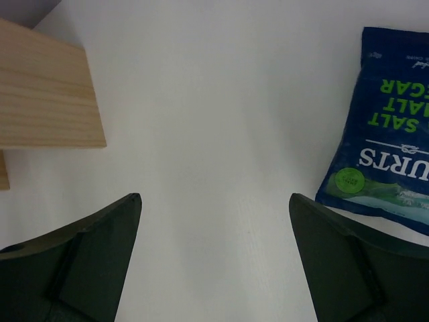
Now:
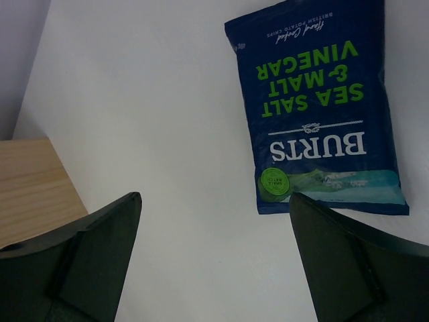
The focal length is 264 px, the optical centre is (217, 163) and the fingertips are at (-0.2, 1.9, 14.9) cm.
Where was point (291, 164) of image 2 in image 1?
[374, 172]
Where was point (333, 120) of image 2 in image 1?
out of view
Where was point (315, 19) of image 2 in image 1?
out of view
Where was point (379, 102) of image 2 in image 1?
out of view
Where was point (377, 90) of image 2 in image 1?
out of view
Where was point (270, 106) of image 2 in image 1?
[380, 117]
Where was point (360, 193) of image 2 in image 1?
[423, 214]
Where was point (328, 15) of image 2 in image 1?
out of view
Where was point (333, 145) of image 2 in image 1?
[421, 170]
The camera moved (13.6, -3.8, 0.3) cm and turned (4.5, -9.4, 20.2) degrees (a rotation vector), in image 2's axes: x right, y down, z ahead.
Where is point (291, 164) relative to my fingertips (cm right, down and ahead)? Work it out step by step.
Same point in image 1: (374, 172)
Lens distortion: small
Corrected for the turn = (374, 172) rotated by (-4.5, 9.4, -20.2) degrees = (434, 125)
Parallax in x = 434 − 291 = 143 px
Pixels from centre = 434 − 217 = 217 px
Depth = (focal length × move right − pixels from centre × move ahead) / parallax = (264 × 13.6 − 217 × 0.3) / 143 = (3590.4 − 65.1) / 143 = 3525.3 / 143 = 24.7 cm
Right of the camera = (x − centre x) × depth / focal length = (291 − 217) × 24.7 / 264 = 6.9 cm
Down from the camera = (y − centre y) × depth / focal length = (164 − 163) × 24.7 / 264 = 0.1 cm
Offset = (right, down, depth) − fingertips = (6.9, 0.1, 24.7) − (-0.2, 1.9, 14.9) = (7.1, -1.8, 9.8) cm
Is that point where the fingertips would close? no
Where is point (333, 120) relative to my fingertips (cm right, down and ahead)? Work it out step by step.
Same point in image 1: out of view, so can't triangulate
Estimated depth ≈ 21.3 cm
Right of the camera = (x − centre x) × depth / focal length = (333 − 217) × 21.3 / 264 = 9.4 cm
Down from the camera = (y − centre y) × depth / focal length = (120 − 163) × 21.3 / 264 = -3.5 cm
Offset = (right, down, depth) − fingertips = (9.4, -3.5, 21.3) − (-0.2, 1.9, 14.9) = (9.6, -5.4, 6.4) cm
Is that point where the fingertips would close? no
